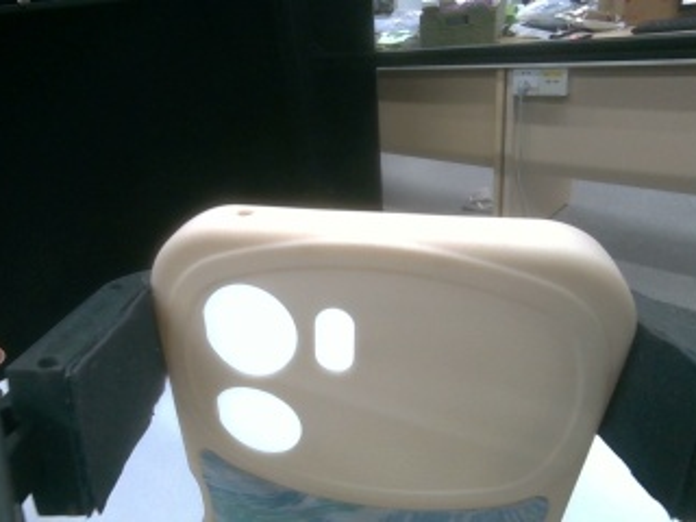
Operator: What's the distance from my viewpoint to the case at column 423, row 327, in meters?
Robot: 0.072 m
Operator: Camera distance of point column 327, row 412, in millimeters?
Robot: 79 mm
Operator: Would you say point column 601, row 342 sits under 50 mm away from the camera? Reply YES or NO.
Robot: NO
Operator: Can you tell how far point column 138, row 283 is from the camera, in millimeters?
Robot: 82 mm
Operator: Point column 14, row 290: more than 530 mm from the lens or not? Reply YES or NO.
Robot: YES
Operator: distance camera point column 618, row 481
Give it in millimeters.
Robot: 295 mm
